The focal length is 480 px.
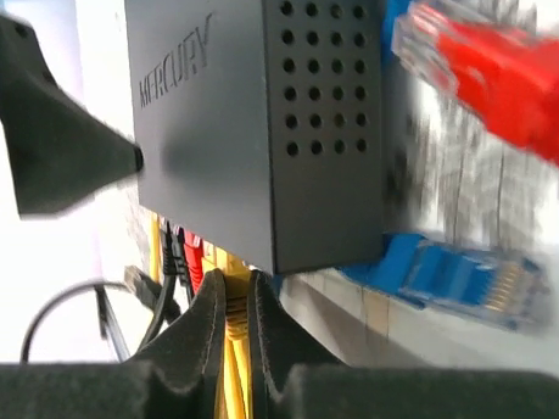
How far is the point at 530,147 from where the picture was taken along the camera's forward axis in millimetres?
70

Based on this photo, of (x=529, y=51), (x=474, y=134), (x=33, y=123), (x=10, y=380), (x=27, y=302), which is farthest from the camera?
(x=27, y=302)

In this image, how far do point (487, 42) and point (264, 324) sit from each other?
0.065m

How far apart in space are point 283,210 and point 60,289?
69.3 centimetres

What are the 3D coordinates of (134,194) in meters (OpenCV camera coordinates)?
(-0.119, -0.012, 0.386)

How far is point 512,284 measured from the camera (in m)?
0.085

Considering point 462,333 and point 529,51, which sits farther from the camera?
point 462,333

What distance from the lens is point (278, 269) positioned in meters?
0.097

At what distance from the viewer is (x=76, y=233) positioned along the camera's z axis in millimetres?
682

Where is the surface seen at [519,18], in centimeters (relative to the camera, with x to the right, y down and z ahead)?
(3.9, -3.1, 8.1)

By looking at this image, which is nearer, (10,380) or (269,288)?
(10,380)

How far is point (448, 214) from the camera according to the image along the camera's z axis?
0.099 m

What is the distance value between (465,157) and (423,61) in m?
0.022

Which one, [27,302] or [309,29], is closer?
[309,29]

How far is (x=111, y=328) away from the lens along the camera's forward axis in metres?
0.681

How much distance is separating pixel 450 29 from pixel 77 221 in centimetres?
68.6

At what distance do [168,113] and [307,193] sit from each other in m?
0.083

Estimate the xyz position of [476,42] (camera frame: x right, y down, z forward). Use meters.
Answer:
(0.029, -0.025, 0.073)

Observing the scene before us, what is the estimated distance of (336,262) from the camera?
0.100 meters

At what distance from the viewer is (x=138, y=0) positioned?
7.38 inches

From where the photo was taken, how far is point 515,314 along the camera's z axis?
0.283 ft

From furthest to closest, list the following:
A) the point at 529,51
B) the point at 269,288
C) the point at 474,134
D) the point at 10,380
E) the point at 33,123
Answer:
the point at 33,123, the point at 269,288, the point at 474,134, the point at 529,51, the point at 10,380
